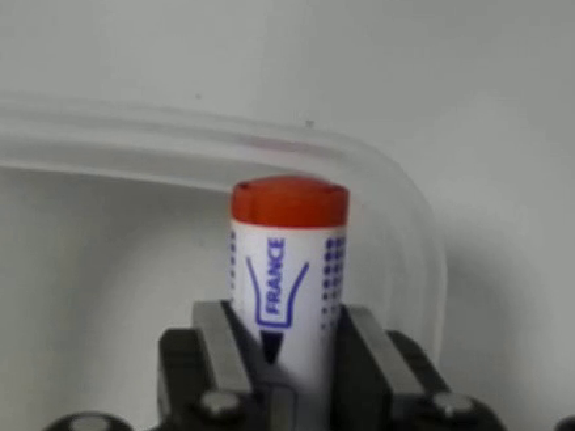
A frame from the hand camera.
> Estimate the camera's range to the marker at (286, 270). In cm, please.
Around 16.0 cm.
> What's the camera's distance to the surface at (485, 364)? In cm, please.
Around 24.7 cm.
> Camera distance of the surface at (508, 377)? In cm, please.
Around 25.0 cm.
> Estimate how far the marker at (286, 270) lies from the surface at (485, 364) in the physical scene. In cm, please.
Around 10.4 cm.
